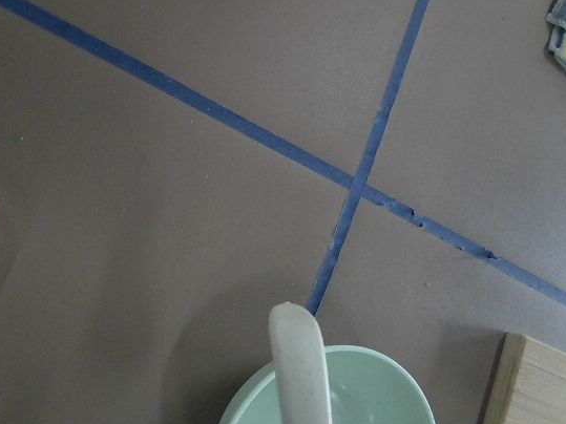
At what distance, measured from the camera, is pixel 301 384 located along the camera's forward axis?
0.144 metres

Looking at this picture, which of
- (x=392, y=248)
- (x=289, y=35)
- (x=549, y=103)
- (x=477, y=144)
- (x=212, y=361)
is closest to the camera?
(x=212, y=361)

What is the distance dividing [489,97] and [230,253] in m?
0.245

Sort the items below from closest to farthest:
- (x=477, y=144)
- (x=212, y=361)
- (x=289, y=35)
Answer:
(x=212, y=361)
(x=289, y=35)
(x=477, y=144)

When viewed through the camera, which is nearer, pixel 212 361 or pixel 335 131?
pixel 212 361

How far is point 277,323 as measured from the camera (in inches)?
6.10

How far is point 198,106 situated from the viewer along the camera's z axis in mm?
299

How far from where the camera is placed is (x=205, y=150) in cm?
29.9

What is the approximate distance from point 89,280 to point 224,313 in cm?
8.0

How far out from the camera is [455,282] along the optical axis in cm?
36.7

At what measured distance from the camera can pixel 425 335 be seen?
354 mm

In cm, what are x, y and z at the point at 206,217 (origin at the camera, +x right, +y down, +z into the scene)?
(-4.7, 0.4, 29.6)

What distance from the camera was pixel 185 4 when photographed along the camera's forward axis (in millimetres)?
300

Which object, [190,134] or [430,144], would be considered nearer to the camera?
[190,134]

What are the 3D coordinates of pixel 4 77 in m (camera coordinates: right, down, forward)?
(-0.149, -0.072, 0.259)

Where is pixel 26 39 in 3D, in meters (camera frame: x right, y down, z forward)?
(-0.139, -0.094, 0.264)

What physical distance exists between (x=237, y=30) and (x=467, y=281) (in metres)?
0.246

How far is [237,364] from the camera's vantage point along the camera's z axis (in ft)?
0.978

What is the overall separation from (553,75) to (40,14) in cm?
39.5

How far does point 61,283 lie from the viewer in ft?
0.865

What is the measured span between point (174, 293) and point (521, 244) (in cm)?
27.9

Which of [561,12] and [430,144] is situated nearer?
[430,144]

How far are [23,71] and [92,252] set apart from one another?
105 mm
